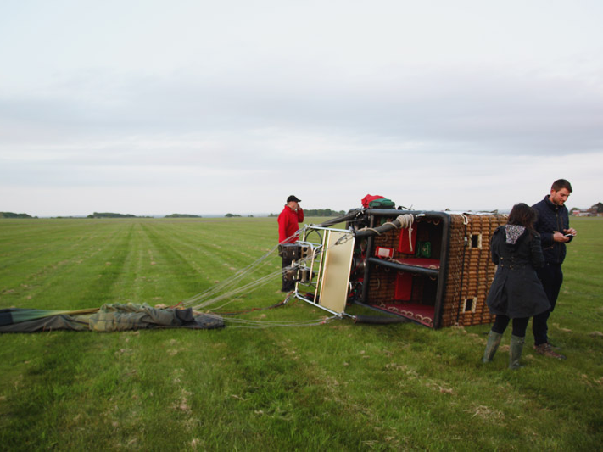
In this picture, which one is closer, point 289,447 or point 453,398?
point 289,447

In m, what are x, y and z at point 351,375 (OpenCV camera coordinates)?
(0.59, 1.78, 4.31)

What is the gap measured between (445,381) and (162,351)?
3.66 metres

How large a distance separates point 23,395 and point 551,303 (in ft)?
22.3

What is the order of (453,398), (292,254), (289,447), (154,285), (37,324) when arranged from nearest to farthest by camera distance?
(289,447) → (453,398) → (37,324) → (292,254) → (154,285)

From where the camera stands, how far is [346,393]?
3882 millimetres

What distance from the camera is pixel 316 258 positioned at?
9051mm

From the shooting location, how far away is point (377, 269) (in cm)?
758

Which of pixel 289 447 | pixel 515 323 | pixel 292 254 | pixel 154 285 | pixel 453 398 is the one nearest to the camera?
pixel 289 447

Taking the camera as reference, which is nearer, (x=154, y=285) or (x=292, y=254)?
(x=292, y=254)

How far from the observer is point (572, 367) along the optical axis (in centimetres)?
455

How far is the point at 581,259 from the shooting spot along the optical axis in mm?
14524

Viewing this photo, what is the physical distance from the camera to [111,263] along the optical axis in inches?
544

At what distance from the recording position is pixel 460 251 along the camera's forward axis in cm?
600

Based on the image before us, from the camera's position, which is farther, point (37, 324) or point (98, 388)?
point (37, 324)

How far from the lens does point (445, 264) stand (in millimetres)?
5797

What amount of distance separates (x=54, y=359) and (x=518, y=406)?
542cm

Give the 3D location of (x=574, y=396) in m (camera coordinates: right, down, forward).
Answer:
(2.84, 1.78, 3.86)

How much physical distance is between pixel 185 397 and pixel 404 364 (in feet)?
8.82

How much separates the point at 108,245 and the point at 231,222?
167 ft

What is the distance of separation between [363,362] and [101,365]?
3.32m

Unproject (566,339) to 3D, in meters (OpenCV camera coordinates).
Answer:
(4.02, 1.73, 5.62)

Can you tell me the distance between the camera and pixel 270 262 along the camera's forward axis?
14.5 metres
